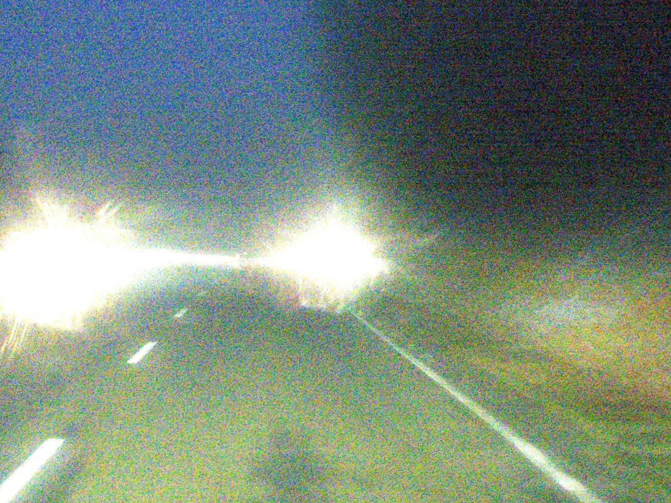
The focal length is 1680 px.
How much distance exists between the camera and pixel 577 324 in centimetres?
2108

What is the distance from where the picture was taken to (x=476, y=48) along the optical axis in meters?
46.0

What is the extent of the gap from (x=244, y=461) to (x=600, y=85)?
2214 centimetres

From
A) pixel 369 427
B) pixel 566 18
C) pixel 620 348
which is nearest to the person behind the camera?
pixel 369 427

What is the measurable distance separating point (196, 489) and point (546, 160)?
30.7 meters

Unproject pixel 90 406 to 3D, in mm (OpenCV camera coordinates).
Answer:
(-2177, 1374, 14894)

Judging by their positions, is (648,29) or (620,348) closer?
(620,348)

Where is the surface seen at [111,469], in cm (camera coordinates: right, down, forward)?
(-149, 145, 1116)

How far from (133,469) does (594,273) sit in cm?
1421

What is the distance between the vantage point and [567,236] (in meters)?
32.1

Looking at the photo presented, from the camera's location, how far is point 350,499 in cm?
985

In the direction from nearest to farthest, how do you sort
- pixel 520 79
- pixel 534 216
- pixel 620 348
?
pixel 620 348, pixel 534 216, pixel 520 79

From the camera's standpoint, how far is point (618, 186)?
32340mm

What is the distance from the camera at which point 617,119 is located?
3289cm

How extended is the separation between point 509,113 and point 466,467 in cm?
3523

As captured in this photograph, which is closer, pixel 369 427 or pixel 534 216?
pixel 369 427

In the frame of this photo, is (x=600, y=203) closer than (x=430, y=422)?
No

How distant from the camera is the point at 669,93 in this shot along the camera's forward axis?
27.7 m

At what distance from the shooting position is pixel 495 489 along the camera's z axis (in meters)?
10.6

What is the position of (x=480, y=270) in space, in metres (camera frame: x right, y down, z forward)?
(3.27, 0.43, 38.27)

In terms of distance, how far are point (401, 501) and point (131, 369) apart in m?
9.74

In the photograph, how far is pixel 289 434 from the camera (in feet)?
42.7

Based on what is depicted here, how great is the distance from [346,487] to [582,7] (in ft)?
80.0
